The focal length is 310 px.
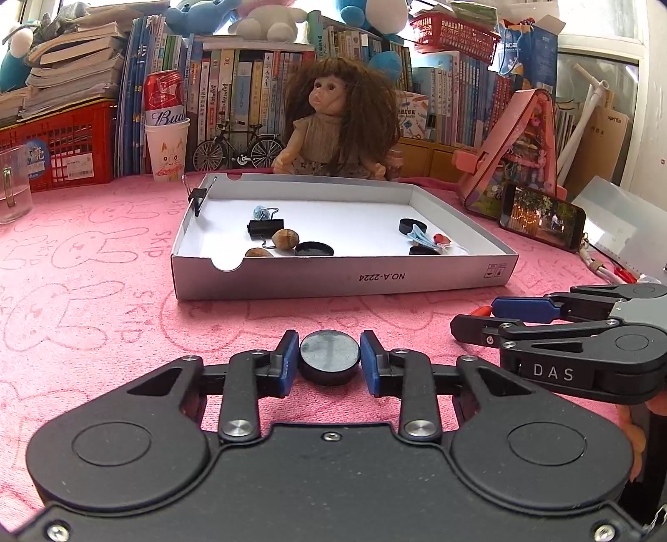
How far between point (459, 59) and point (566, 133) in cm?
37.5

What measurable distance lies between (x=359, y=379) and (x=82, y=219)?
37.0cm

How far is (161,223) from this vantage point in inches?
12.04

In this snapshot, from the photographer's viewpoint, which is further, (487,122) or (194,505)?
(487,122)

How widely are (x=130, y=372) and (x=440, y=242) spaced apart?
1.005 feet

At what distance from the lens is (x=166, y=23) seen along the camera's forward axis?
39.3cm

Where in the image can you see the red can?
(164,99)

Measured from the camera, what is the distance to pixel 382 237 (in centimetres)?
34.2

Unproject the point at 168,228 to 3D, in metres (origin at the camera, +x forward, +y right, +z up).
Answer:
(0.296, -0.173, 0.036)

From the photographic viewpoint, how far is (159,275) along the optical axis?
0.222 m

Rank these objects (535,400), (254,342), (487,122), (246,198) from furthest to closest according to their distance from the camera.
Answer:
(487,122), (246,198), (254,342), (535,400)

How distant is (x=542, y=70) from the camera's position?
565 mm

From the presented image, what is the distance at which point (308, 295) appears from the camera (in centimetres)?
22.2

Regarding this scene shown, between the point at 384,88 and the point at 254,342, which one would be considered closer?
the point at 254,342

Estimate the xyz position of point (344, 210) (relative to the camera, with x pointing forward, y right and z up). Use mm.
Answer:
(399, 17, 68)

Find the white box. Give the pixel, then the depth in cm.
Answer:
(345, 277), 22.1 cm

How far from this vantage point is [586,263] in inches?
15.04

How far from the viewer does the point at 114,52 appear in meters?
0.335

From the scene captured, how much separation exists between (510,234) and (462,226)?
154mm
